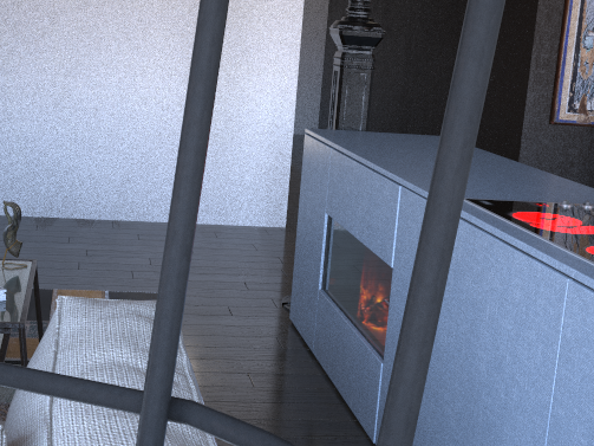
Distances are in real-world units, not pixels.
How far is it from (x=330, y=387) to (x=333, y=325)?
22 cm

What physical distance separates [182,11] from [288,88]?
803mm

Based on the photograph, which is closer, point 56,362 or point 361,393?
point 56,362

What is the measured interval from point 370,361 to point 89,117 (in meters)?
3.50

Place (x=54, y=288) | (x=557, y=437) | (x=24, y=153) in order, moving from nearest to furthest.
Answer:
(x=557, y=437), (x=54, y=288), (x=24, y=153)

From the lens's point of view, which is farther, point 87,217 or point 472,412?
point 87,217

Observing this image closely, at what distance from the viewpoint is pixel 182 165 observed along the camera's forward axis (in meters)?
0.43

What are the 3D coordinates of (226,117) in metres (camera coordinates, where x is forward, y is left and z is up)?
(6.46, 0.44, 0.65)

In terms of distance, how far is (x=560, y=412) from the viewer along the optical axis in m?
2.04

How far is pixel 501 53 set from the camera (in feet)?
23.8

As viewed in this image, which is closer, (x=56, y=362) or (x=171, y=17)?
(x=56, y=362)

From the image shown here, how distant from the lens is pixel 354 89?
15.1ft

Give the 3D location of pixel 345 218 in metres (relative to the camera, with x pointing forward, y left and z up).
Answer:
(3.69, -0.17, 0.02)

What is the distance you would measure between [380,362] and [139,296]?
1.79 metres

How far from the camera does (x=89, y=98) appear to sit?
20.6 ft

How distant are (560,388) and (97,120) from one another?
4.69 metres

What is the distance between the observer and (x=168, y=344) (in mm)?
433

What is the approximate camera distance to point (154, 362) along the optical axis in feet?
1.42

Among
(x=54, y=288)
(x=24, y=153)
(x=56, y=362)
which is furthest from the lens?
(x=24, y=153)

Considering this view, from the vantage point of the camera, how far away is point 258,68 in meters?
6.44

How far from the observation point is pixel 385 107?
989 cm

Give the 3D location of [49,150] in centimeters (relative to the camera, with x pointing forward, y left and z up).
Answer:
(628, 150, 44)

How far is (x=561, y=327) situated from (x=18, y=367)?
1.70m
